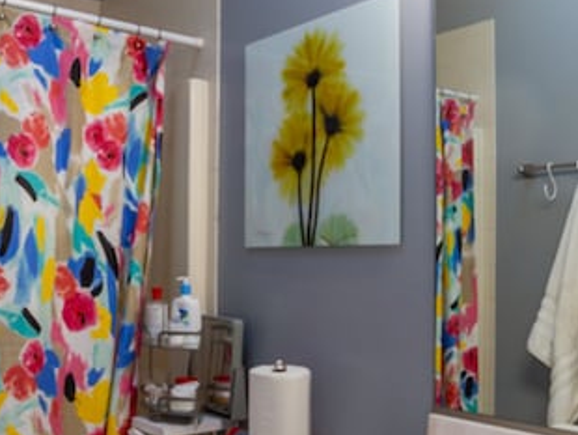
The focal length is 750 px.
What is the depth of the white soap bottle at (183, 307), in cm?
211.1
